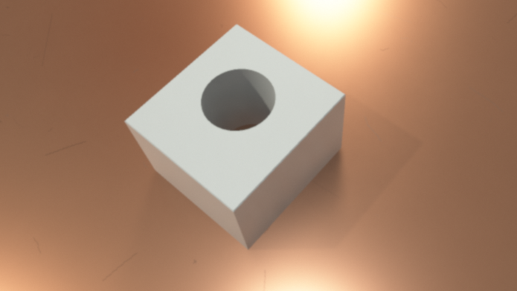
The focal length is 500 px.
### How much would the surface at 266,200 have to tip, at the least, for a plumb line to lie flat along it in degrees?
0°

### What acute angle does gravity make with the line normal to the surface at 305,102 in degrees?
0°

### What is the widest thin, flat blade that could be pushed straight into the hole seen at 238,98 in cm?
3.9 cm

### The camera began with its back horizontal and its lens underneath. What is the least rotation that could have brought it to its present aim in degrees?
30°

